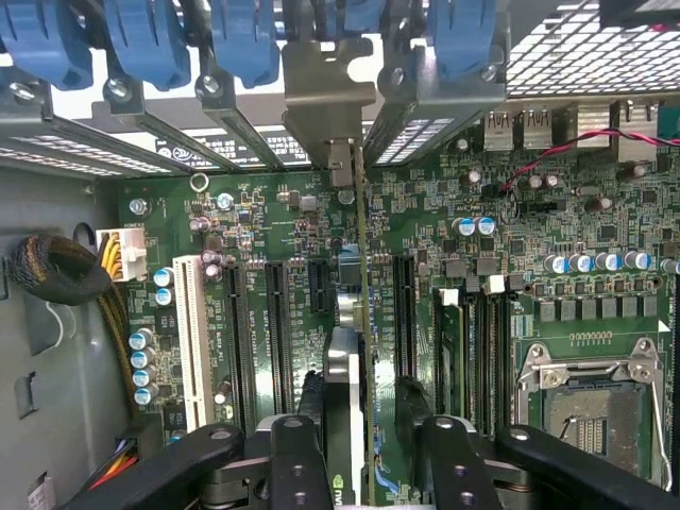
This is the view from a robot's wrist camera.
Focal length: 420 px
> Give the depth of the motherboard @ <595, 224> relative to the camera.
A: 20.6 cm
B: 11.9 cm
A
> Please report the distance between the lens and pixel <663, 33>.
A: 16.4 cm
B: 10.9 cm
B
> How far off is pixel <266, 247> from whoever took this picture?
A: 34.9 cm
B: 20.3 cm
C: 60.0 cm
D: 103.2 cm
B
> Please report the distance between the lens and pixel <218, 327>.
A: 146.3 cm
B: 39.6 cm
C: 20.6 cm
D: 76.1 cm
C
